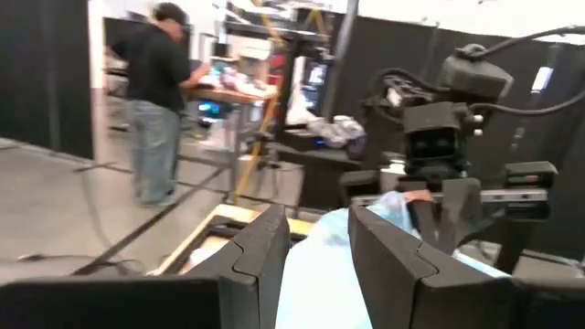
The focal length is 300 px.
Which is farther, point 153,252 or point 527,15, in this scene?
point 527,15

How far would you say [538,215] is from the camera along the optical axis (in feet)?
0.871

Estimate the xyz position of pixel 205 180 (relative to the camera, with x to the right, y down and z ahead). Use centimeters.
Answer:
(-92.8, 13.8, 307.0)

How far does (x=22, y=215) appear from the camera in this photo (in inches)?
80.85

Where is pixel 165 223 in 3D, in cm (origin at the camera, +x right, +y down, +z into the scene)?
(-97.2, 42.4, 222.7)

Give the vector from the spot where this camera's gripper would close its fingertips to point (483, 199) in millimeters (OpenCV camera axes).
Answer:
(165, 11, 162)

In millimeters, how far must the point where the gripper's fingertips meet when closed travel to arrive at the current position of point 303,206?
2553

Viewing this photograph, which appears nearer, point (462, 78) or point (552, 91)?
point (462, 78)

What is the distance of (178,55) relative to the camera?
2085 millimetres

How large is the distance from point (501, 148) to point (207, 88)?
7.881ft

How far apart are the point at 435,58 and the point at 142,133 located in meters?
2.272

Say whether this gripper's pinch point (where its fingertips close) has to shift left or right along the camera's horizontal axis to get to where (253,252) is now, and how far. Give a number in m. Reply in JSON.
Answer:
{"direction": "left", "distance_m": 0.019}

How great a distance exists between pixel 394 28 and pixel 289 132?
162.8cm

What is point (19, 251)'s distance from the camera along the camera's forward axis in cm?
172.3

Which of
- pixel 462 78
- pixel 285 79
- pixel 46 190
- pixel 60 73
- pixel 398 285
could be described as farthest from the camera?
pixel 60 73

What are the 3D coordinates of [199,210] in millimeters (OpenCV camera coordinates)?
(-802, 367, 2498)

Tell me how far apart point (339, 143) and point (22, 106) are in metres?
3.493

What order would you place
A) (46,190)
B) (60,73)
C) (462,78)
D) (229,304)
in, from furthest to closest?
(60,73)
(46,190)
(462,78)
(229,304)

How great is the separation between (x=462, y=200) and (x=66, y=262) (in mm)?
2123

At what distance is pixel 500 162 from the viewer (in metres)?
2.347

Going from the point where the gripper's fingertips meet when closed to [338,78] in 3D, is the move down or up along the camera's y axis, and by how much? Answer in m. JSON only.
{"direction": "up", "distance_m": 0.320}

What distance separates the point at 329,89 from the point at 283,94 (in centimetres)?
17.8

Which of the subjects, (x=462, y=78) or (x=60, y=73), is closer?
(x=462, y=78)

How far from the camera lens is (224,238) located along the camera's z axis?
30.50 inches

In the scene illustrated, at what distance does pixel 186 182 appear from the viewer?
296.1 centimetres

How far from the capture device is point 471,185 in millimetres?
258

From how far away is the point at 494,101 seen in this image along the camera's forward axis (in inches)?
12.03
